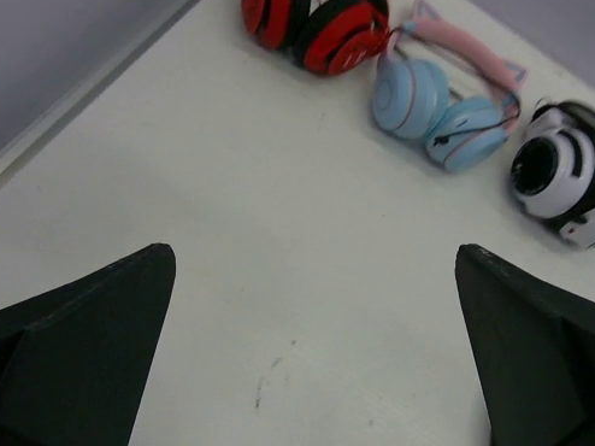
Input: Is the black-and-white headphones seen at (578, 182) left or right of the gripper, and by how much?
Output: Right 24.6 cm
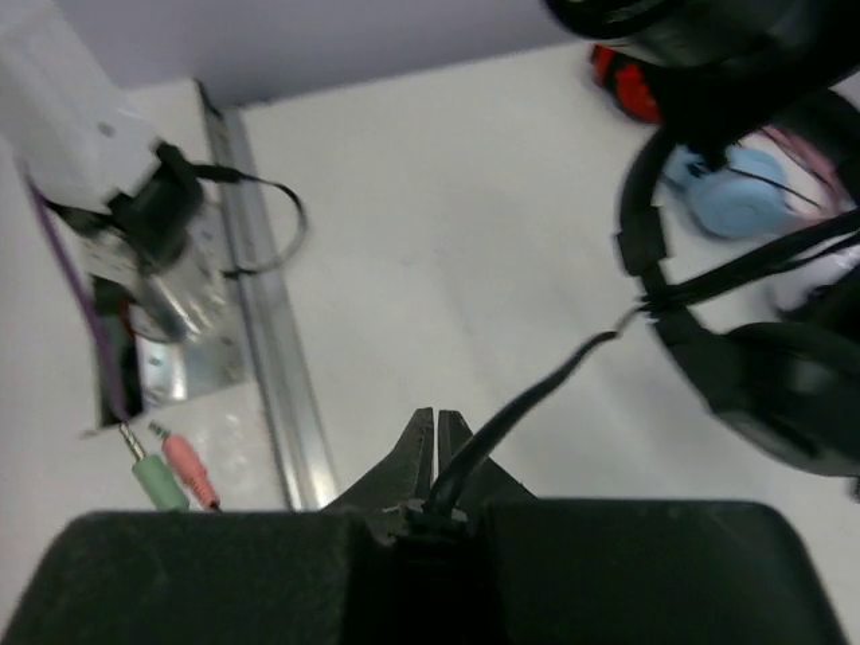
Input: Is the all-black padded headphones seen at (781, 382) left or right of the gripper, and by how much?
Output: Right 14.0 cm
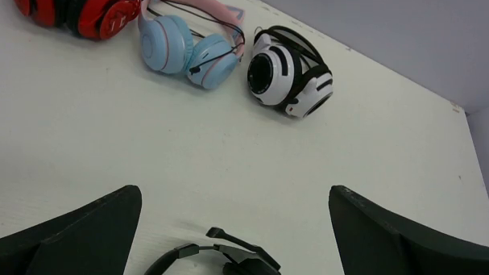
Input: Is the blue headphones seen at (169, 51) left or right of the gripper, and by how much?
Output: Left 9.8 cm
